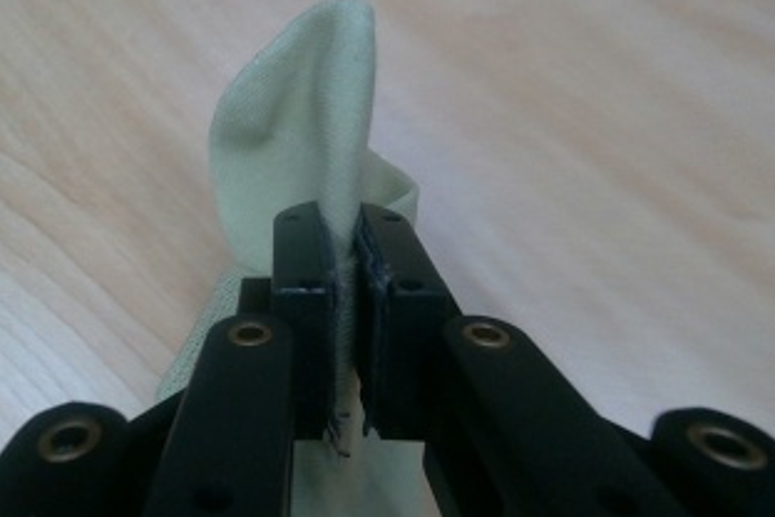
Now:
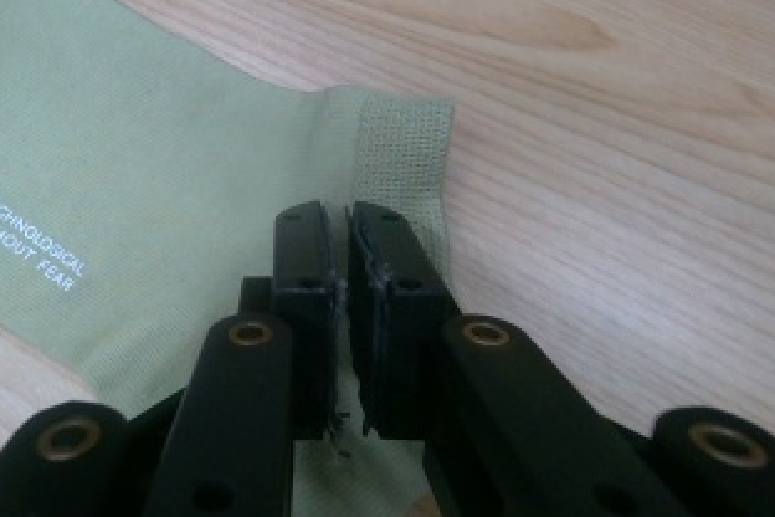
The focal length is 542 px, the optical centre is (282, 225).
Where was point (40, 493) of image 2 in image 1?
on the gripper
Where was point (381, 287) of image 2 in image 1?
on the gripper
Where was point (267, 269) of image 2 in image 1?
moved
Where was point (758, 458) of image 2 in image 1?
on the gripper
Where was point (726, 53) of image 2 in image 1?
out of view
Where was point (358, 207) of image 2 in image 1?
moved
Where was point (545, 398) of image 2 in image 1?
on the gripper
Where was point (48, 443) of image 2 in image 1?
on the gripper
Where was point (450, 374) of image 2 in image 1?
on the gripper
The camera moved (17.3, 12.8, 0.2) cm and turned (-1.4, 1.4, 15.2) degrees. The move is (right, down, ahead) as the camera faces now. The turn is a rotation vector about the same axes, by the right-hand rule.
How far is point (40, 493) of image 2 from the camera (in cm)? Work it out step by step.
Match in image 1: it moves with the camera, so can't triangulate
Depth by eye ≈ 5.1 cm
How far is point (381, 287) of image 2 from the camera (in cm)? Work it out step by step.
Match in image 1: it moves with the camera, so can't triangulate
Depth by eye ≈ 7.6 cm
